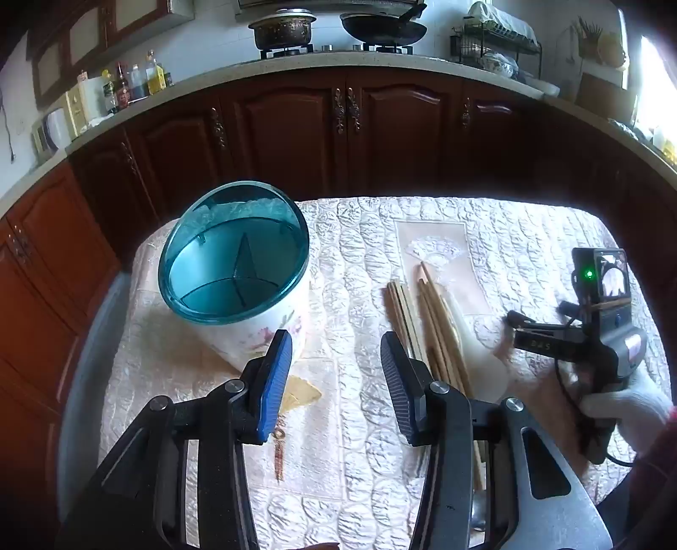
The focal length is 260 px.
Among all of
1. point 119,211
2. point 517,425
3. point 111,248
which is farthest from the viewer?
point 111,248

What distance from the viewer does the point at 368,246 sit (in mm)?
323

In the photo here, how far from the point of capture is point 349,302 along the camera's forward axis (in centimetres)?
28.9

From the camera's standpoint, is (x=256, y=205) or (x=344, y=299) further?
(x=344, y=299)

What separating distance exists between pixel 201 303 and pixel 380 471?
197mm

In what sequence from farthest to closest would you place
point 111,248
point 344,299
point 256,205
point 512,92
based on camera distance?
point 111,248, point 512,92, point 344,299, point 256,205

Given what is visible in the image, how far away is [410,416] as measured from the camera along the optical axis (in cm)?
7.0

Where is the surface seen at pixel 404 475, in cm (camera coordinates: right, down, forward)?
(5.7, 16.1, 16.1)

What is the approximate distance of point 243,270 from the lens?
0.728 feet

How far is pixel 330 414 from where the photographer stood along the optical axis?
8.06 inches

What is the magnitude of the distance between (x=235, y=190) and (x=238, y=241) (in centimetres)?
4.6

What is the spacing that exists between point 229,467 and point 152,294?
1.023 feet

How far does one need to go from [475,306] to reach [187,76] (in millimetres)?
1525

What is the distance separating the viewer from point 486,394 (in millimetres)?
201

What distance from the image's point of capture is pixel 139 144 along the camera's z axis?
0.654 m

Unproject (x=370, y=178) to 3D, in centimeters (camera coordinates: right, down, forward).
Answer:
(12.6, -35.2, 87.6)

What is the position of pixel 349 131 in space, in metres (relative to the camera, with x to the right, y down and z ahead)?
(0.049, -0.471, 0.749)

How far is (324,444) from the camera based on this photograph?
7.31 inches

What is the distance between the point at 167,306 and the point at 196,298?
13.3 cm

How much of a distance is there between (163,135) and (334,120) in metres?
0.594

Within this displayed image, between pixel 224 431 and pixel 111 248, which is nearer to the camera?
pixel 224 431

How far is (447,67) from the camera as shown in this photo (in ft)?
1.844

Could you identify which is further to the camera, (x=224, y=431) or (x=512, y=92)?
(x=512, y=92)
